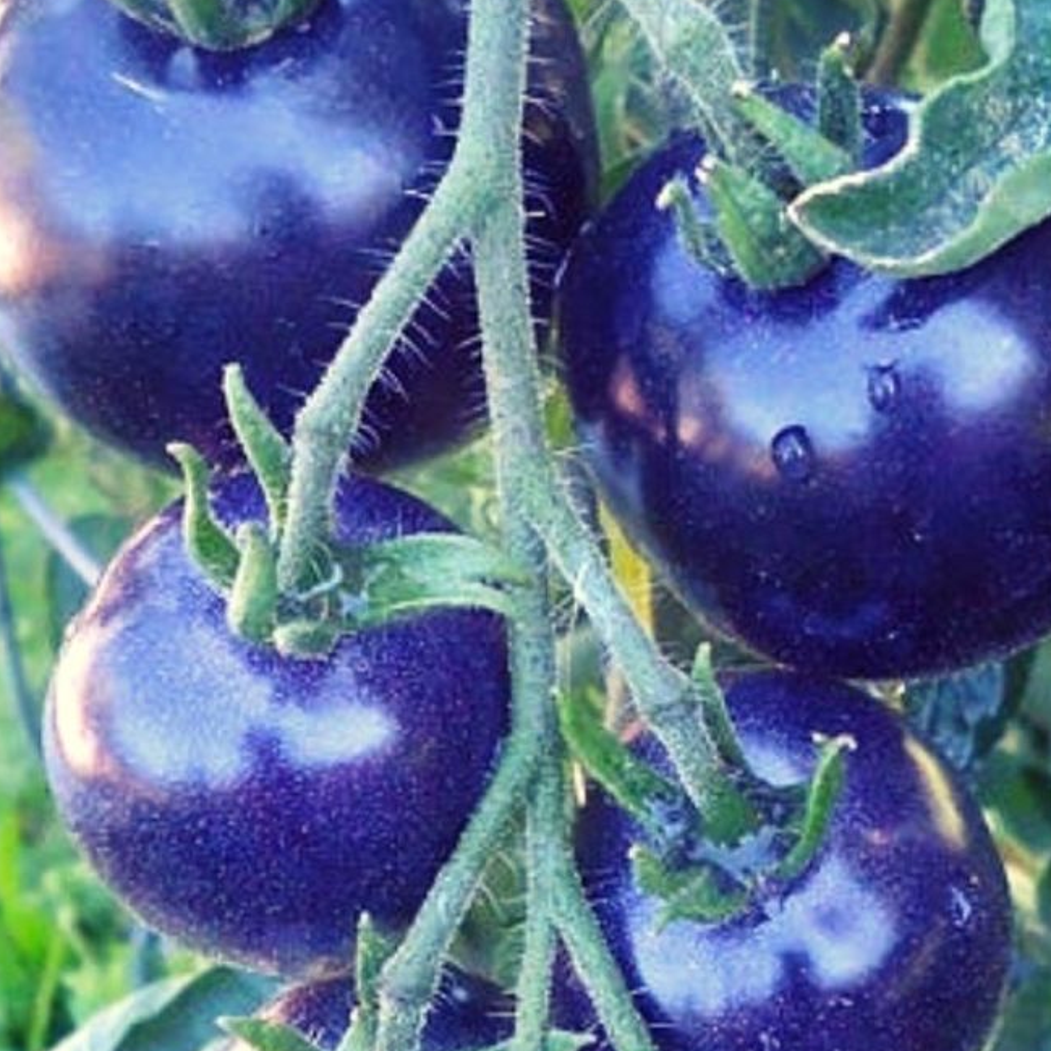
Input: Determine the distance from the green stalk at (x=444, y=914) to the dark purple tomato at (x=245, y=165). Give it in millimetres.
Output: 55mm
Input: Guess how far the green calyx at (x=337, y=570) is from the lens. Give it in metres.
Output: 0.282m
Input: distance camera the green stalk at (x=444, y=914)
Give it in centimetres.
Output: 28.5cm
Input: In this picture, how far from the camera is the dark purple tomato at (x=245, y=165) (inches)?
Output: 11.7in
